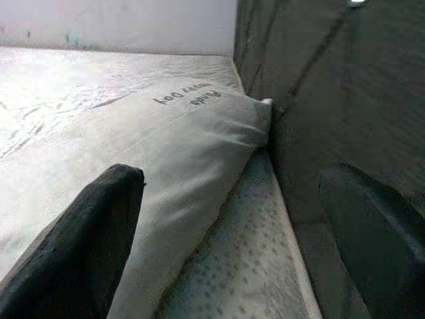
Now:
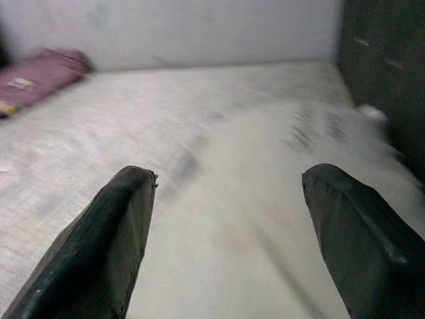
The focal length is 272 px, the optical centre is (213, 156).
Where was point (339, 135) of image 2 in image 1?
[221, 95]
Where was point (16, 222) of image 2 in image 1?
out of view
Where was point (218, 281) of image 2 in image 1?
[137, 160]
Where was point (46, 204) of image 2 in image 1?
out of view
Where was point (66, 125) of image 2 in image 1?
out of view
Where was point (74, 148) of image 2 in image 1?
out of view
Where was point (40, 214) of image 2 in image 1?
out of view
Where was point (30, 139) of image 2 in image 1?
out of view
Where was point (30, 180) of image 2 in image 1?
out of view
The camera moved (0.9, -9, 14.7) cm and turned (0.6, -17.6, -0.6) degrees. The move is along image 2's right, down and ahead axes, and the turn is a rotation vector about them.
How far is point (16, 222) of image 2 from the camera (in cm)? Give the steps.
Match in image 1: out of view, so can't triangulate
Depth by eye: about 54.1 cm
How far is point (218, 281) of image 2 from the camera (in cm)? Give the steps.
Match in image 1: (137, 160)
Lens distortion: small
Corrected for the turn = (137, 160) rotated by (-0.6, 17.6, 0.6) degrees = (222, 162)
Shift in y = 162 - 281 = -119 px
Pixels from centre = 162 - 156 = 6 px
Depth = (focal length * move down - pixels from centre * move ahead) / shift = (272 * (-9) - 6 * 14.7) / (-119) = (-2448 - 88.2) / (-119) = -2536.2 / (-119) = 21.3 cm
